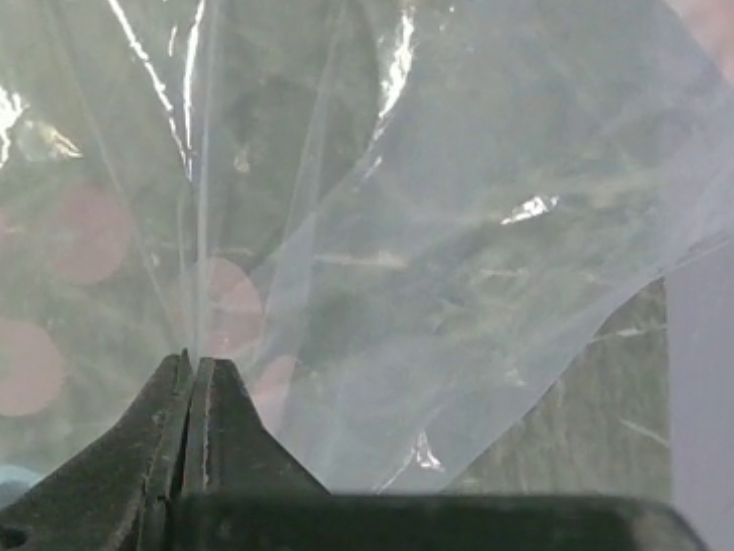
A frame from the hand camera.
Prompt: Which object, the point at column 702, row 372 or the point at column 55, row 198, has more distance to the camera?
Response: point at column 702, row 372

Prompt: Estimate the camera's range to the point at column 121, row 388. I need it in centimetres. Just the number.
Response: 44.0

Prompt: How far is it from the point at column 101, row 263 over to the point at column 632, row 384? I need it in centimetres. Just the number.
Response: 43.7

